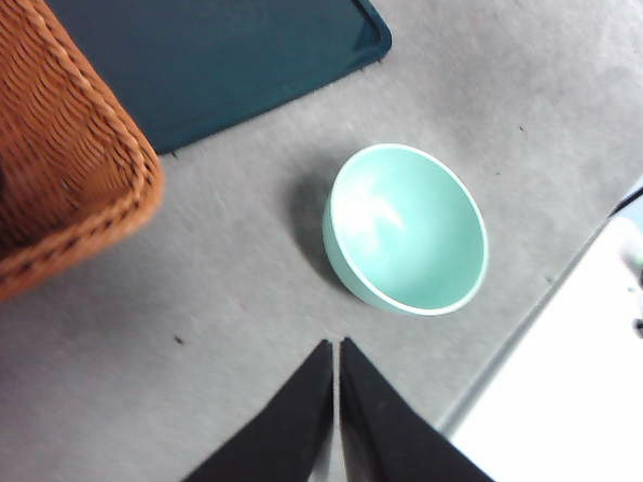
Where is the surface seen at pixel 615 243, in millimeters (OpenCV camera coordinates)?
(298, 2, 490)

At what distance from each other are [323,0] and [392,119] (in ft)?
0.406

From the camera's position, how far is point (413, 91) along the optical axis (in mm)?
448

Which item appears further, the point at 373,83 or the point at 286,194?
the point at 373,83

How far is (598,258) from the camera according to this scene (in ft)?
1.545

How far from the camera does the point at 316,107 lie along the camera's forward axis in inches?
15.56

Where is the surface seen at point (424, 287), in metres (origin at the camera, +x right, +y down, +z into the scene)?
(0.073, 0.033, 0.346)

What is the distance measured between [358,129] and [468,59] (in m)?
0.176

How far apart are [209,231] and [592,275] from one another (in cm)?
35.9

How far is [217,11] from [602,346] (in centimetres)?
43.1

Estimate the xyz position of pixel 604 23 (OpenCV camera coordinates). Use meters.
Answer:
(0.378, -0.292, 0.643)

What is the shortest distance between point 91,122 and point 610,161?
521 millimetres

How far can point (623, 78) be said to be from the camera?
2.009 feet

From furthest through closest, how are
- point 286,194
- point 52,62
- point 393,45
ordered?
point 393,45
point 286,194
point 52,62

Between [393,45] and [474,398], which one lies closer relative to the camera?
[474,398]

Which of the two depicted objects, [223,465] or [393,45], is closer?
[223,465]

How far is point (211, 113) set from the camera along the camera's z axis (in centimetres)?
35.0

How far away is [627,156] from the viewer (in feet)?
1.815

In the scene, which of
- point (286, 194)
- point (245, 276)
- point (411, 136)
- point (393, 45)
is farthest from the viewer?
point (393, 45)

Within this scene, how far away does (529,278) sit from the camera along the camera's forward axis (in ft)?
1.390

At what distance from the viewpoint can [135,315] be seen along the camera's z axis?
0.944 feet

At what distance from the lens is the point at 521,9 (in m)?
0.569

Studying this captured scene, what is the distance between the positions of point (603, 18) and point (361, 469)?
75.1cm
